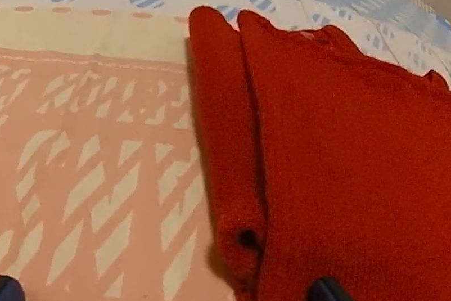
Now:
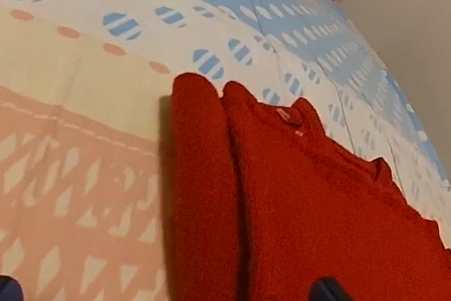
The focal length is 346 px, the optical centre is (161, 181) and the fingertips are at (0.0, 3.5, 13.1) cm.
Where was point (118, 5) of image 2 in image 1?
out of view
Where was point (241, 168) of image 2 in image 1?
[257, 67]
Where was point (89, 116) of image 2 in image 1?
[124, 56]
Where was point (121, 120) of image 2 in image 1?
[152, 55]
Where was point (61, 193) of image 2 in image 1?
[102, 103]
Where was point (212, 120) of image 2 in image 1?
[225, 37]
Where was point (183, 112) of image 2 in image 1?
[196, 30]
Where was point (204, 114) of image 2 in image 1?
[217, 33]
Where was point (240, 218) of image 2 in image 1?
[257, 102]
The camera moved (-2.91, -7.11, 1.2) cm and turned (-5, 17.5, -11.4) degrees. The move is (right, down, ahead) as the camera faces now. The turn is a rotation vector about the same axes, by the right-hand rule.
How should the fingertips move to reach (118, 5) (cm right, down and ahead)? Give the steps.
Match in image 1: out of view, so can't triangulate
Estimated depth ≈ 24.2 cm
Right of the camera ≈ -3.3 cm
Down from the camera ≈ -13.6 cm
From the fingertips = (right, down, depth) - fingertips = (-3.3, -13.6, 24.2) - (0.0, 3.5, 13.1) = (-3.3, -17.1, 11.1) cm
Between the fingers? no
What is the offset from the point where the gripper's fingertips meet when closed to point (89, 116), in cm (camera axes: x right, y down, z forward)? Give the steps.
Match in image 1: (124, 56)
Lens distortion: small
With the camera's turn undone = (124, 56) rotated by (5, -17.5, 11.4) degrees = (40, -7)
Shift in y = -7 - 116 = -123 px
Pixels from centre = -7 - 181 = -188 px
Depth = (focal length · move down - pixels from centre · move ahead) / shift = (346 · (-7.11) - (-188) · 1.2) / (-123) = (-2460.06 - (-225.6)) / (-123) = -2234.46 / (-123) = 18.2 cm
Right of the camera ≈ -3.9 cm
Down from the camera ≈ -3.5 cm
From the fingertips = (right, down, depth) - fingertips = (-3.9, -3.5, 18.2) - (0.0, 3.5, 13.1) = (-3.9, -7.0, 5.1) cm
Between the fingers? no
